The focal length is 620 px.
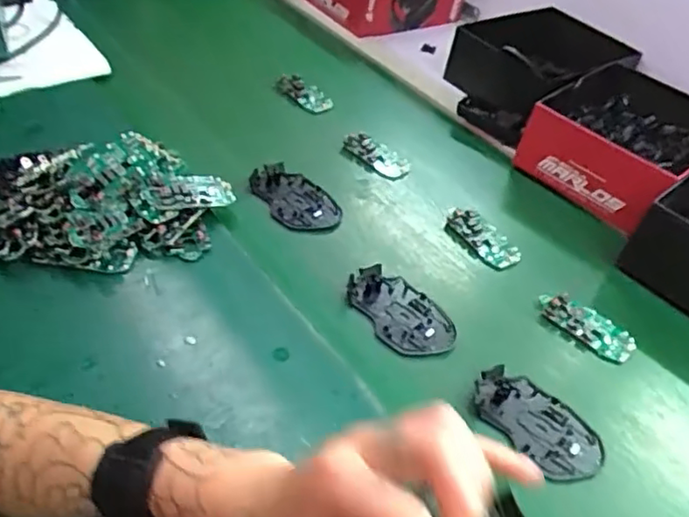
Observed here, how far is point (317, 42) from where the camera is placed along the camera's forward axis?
1044 mm

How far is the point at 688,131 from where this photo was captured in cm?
85.8

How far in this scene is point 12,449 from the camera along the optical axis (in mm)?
352

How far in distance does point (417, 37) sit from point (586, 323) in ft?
2.102

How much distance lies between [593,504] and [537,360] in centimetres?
14.0

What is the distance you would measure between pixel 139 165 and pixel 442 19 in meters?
0.732

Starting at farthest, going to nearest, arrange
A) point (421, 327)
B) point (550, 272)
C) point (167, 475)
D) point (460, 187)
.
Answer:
point (460, 187)
point (550, 272)
point (421, 327)
point (167, 475)

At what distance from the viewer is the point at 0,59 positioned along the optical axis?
2.653 feet

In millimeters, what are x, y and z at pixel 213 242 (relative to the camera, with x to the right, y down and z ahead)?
(-134, -17, 634)

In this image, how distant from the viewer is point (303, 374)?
541 mm

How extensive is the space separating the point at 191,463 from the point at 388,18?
887 mm

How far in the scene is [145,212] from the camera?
61.5 centimetres

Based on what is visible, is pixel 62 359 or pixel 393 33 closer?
pixel 62 359

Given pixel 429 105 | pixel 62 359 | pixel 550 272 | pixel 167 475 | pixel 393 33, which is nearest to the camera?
pixel 167 475

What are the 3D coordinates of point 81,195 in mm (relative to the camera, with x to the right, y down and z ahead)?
(-253, -61, 593)

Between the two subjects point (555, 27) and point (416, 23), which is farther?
point (416, 23)

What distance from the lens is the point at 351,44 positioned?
1050 mm

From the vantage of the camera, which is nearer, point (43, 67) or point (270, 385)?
point (270, 385)

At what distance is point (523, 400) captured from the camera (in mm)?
549

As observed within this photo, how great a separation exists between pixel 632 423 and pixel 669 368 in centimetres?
8.8

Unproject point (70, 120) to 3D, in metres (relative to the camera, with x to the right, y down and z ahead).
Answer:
(-0.336, -0.169, 0.757)

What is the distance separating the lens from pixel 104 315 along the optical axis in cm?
56.4

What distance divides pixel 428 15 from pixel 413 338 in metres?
0.745
